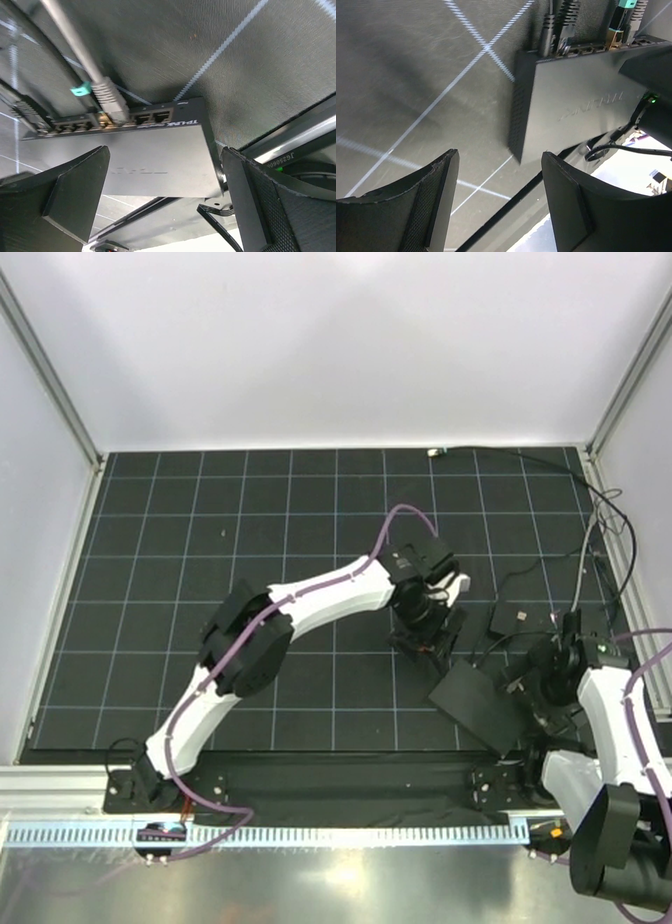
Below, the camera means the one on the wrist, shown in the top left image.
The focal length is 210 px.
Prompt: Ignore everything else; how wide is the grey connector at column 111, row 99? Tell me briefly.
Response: Maybe 1.6 cm.

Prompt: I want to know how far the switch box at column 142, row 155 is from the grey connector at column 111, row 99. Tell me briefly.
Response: Approximately 4.8 cm.

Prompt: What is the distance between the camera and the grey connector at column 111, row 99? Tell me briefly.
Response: Roughly 13.0 cm.

